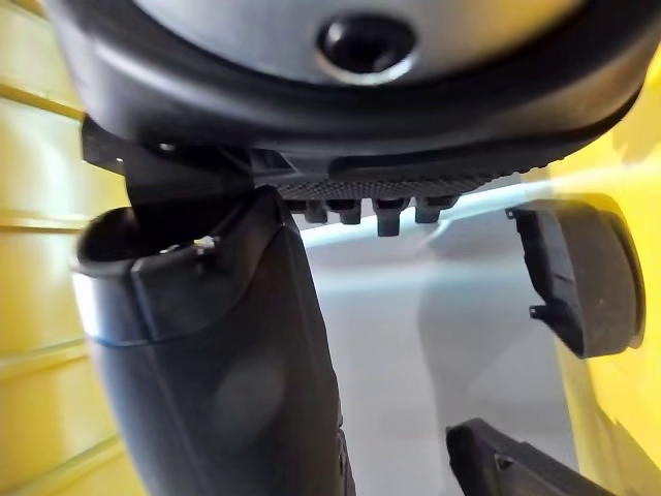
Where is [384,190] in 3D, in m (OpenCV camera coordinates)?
(0.012, -0.016, 0.082)

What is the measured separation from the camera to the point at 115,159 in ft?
0.21

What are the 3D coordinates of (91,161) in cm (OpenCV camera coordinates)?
(-5.0, -1.9, 6.3)

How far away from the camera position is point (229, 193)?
0.07 m

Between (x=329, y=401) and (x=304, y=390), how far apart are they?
0.01 m

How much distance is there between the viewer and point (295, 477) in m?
0.08

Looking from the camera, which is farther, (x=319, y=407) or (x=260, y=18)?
(x=319, y=407)

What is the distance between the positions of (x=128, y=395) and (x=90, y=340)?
0.043ft

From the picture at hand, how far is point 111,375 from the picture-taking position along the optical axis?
6.1 cm

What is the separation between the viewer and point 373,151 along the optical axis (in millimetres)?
58

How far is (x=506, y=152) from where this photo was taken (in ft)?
0.20

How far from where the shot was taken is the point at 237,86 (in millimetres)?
50

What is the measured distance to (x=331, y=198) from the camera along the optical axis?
0.10 m

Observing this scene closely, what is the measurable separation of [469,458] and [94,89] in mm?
193

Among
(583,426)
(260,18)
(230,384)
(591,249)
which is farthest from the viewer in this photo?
(583,426)

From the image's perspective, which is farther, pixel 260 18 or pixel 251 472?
pixel 251 472

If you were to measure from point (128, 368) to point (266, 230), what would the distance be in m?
0.04

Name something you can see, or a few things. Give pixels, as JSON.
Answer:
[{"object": "short housing", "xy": [579, 279]}]
